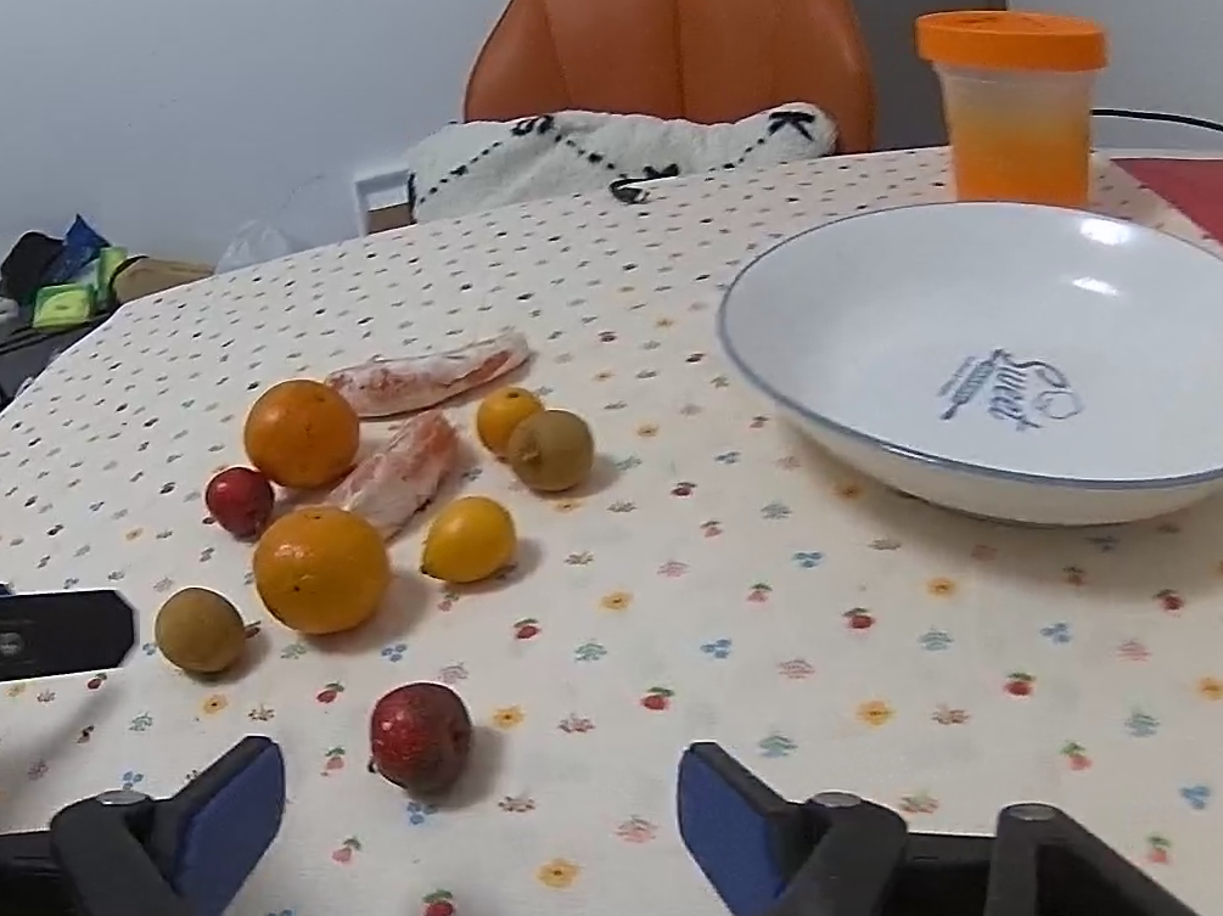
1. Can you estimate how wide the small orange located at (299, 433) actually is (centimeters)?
4.2cm
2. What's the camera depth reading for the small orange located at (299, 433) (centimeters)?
31.7cm
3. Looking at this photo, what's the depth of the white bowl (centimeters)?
28.1cm
